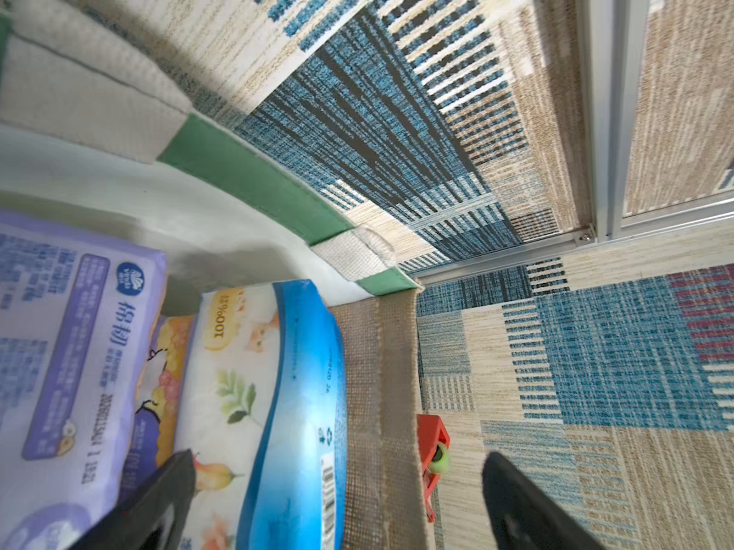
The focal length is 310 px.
<question>Relative to my gripper, is the lavender pack at x=11, y=334 on the left or the right?</question>
<answer>Left</answer>
<question>How far forward, along the gripper's axis, is the lavender pack at x=11, y=334 from the tips of the jaws?</question>
<answer>3.0 cm</answer>
